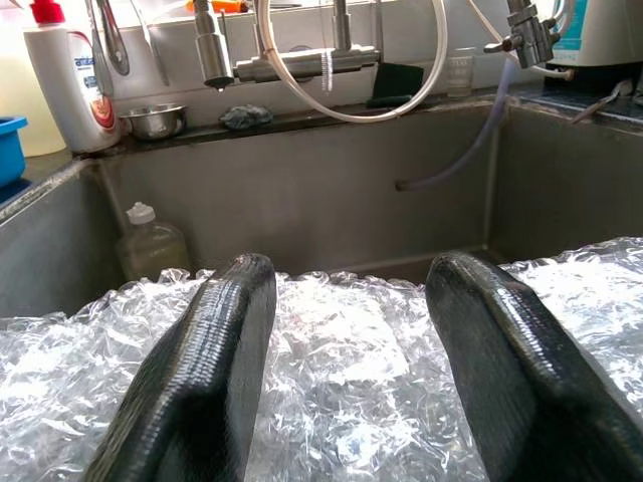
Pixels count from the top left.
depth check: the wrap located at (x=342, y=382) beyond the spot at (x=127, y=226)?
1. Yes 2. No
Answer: 2
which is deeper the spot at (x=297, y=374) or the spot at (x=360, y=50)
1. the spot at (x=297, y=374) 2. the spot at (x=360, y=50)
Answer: 2
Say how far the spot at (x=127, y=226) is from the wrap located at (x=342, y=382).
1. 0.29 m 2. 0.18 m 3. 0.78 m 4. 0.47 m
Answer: 4
